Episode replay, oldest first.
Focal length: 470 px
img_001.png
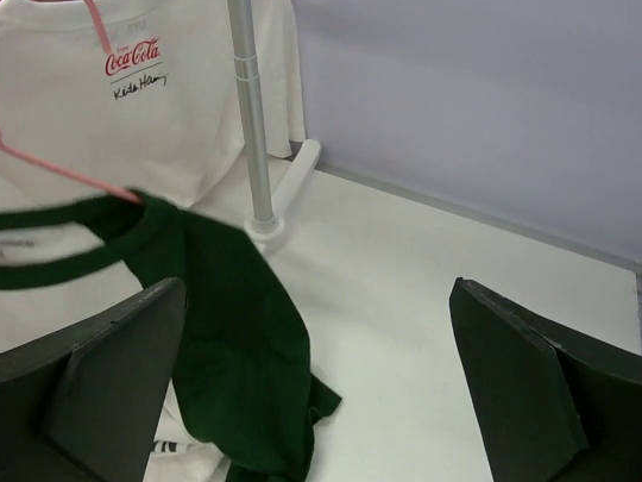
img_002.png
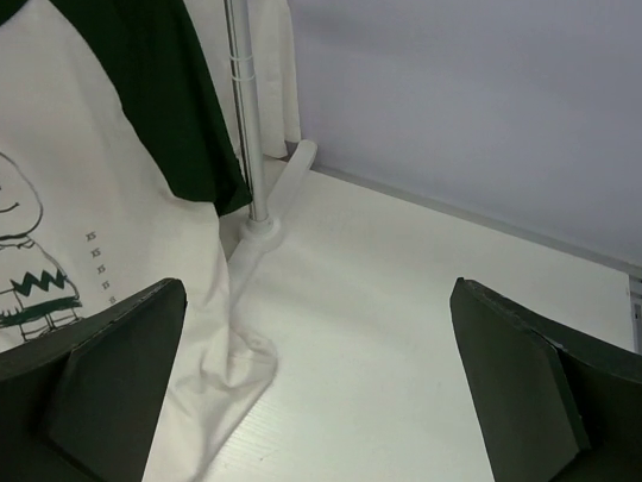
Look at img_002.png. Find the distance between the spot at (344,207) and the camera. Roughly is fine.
70 cm
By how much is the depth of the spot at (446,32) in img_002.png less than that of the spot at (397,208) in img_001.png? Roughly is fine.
16 cm
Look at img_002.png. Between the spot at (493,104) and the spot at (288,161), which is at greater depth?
the spot at (288,161)
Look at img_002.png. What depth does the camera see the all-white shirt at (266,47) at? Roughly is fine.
58 cm
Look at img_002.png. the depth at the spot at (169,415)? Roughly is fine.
48 cm
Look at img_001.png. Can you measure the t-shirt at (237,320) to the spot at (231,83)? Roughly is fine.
31 cm
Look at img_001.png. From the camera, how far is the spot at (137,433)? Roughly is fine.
11 cm
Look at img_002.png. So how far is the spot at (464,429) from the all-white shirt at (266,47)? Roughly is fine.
51 cm
